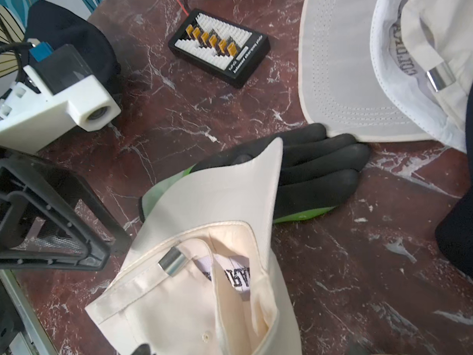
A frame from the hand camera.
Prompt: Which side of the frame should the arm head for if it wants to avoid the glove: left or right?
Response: Left.

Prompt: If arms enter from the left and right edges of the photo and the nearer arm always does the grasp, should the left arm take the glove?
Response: No.

